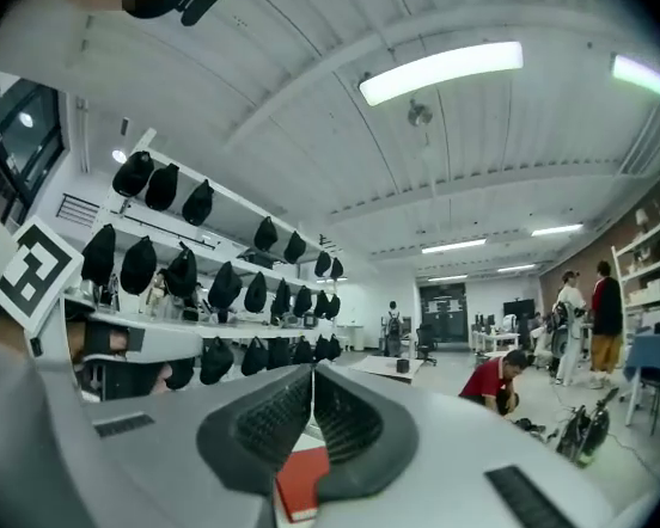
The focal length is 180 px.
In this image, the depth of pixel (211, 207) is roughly 884 mm.
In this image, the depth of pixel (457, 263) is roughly 4545 mm.
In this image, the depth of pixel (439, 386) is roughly 2490 mm.
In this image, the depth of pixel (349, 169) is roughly 2133 mm.
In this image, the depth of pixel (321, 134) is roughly 1667 mm.
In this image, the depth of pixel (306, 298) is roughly 1425 mm.
